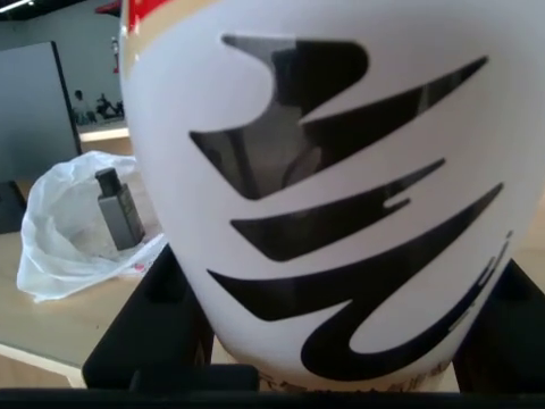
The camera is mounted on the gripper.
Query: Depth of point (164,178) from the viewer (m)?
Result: about 0.061 m
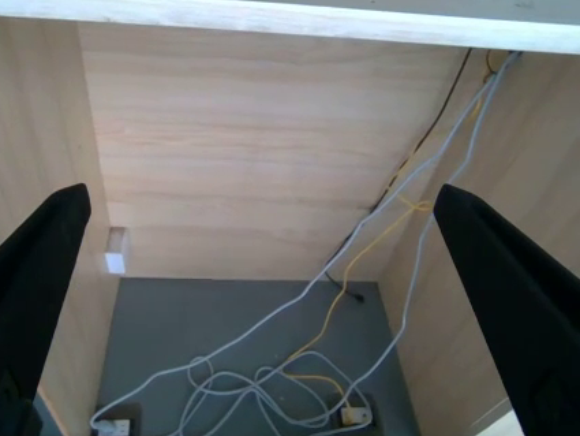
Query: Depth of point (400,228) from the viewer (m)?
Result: about 1.182 m
